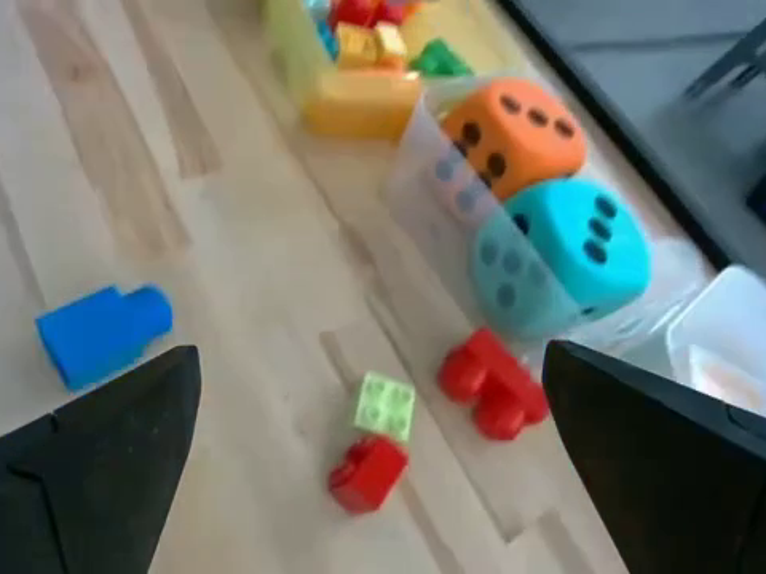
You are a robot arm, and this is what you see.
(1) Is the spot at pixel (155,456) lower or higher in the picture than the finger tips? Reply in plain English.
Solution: In the picture, the spot at pixel (155,456) appears lower than the finger tips.
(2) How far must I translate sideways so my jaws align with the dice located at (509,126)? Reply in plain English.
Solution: Probably 10.1 cm to the right.
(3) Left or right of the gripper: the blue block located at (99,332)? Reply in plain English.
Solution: It's left for the blue block located at (99,332).
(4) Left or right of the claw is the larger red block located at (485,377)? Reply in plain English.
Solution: Right!
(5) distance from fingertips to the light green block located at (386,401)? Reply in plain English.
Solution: About 18.4 cm from the light green block located at (386,401).
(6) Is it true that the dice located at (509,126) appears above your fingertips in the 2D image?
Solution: Yes.
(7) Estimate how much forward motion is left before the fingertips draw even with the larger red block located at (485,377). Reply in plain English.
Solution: Close to 17.6 cm.
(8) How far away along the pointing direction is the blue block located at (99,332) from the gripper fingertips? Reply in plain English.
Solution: 12.2 cm in the pointing direction.
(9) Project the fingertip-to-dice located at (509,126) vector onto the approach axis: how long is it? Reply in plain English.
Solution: Approximately 25.7 cm.
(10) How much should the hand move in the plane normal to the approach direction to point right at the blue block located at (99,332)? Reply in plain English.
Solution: To center the blue block located at (99,332) on the tool axis, the gripper moves 12.2 cm to the left and 5.0 cm down.
